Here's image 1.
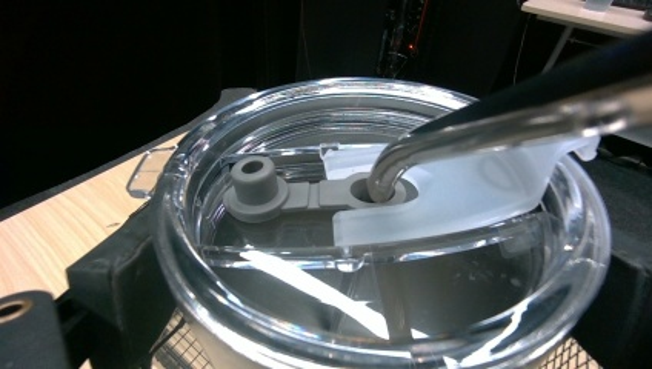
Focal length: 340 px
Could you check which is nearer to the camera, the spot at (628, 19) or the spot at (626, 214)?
spot at (628, 19)
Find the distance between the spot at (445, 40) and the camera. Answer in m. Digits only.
1.62
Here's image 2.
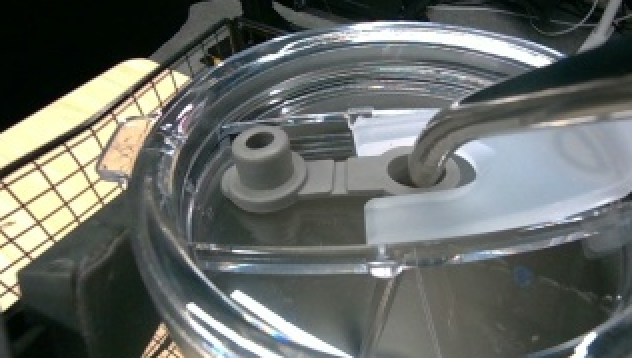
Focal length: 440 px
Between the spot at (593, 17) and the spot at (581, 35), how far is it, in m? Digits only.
0.14
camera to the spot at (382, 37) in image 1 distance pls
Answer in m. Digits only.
1.71
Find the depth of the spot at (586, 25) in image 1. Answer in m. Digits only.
1.15
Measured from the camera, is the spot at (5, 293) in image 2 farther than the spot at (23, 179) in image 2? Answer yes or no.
No.
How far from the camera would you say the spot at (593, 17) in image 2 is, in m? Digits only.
1.63
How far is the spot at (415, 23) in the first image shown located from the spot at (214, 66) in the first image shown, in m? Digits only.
1.04
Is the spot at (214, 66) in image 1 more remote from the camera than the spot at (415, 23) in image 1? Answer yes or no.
No.
